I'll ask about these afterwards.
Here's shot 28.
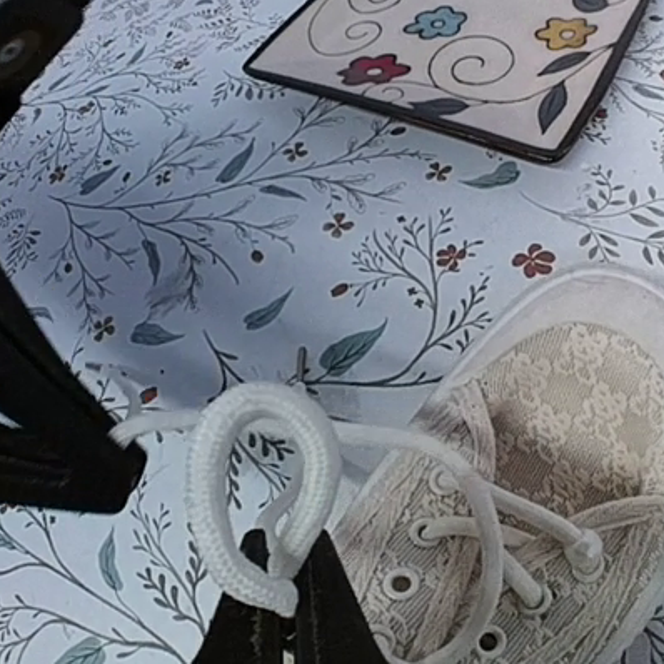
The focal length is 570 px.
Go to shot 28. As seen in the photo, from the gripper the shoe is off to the right.
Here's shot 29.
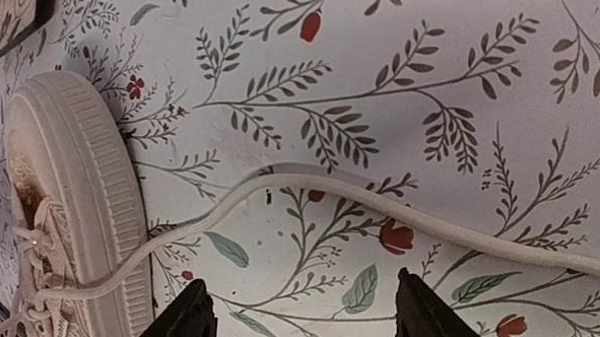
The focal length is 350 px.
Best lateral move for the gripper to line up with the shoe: left.
